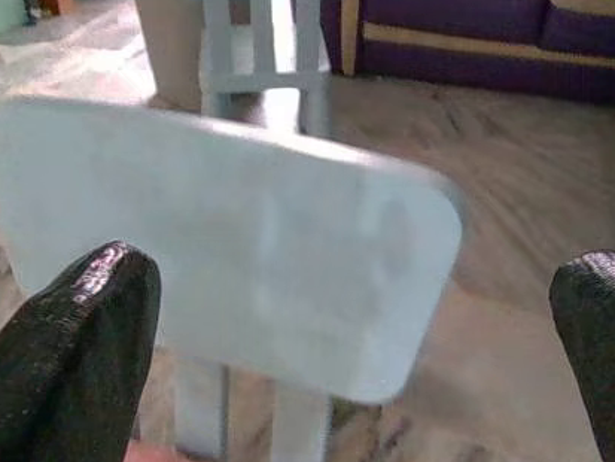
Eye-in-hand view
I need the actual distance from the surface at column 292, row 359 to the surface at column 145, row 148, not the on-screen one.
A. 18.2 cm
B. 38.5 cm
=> A.
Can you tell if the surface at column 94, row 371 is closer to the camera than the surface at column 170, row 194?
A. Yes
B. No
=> A.
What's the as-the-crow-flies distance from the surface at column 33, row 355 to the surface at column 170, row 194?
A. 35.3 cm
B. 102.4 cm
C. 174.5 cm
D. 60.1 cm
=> A.
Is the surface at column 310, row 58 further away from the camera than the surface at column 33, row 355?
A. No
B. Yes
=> B.
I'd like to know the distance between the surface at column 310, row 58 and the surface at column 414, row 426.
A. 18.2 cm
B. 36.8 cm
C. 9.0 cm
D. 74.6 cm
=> D.
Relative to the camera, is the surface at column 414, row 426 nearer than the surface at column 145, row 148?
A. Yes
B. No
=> B.
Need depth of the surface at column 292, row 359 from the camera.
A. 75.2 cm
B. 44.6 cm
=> B.
